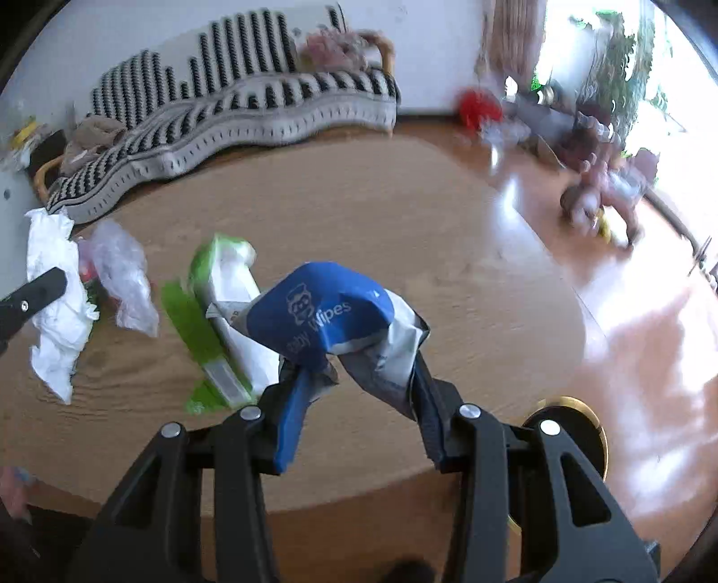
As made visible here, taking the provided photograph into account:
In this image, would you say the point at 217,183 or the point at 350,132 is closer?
the point at 217,183

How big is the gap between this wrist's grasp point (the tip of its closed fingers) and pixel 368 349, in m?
0.041

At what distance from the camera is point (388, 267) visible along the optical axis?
0.878ft

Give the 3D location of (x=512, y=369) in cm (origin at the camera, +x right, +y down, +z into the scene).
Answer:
(12.8, 6.4, 20.0)

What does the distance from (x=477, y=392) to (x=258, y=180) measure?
0.403 m

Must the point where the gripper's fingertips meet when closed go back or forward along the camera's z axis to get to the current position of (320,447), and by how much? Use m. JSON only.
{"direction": "forward", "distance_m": 0.040}

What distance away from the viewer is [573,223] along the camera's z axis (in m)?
1.036

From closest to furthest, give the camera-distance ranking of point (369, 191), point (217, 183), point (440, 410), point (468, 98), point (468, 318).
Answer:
point (440, 410) → point (468, 318) → point (369, 191) → point (217, 183) → point (468, 98)

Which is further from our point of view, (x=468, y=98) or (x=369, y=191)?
(x=468, y=98)

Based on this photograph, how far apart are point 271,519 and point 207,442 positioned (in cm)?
13.2

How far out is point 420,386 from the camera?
0.090m

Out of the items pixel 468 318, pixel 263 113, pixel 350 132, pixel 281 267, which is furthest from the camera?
pixel 350 132

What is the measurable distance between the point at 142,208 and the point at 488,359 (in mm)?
580

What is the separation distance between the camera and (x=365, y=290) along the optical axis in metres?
0.089

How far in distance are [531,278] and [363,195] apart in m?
0.231

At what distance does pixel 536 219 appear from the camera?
1036mm

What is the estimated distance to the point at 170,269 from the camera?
27.4 centimetres

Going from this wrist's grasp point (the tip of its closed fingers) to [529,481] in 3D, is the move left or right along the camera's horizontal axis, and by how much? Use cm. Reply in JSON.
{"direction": "right", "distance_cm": 4.8}

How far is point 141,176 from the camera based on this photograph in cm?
69.1

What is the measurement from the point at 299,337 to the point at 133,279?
23.7cm

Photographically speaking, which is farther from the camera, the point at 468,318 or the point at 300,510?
the point at 468,318

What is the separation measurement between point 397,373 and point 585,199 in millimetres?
1381

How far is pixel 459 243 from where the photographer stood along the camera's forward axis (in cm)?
28.9

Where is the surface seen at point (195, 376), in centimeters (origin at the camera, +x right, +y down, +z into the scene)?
(-14.2, 7.1, 19.8)

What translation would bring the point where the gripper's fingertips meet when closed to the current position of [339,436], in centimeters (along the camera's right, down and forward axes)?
(-1.6, 6.4, 4.5)

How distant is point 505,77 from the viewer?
1495mm

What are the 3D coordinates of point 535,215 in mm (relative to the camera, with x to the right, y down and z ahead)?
(815, -365, 1058)
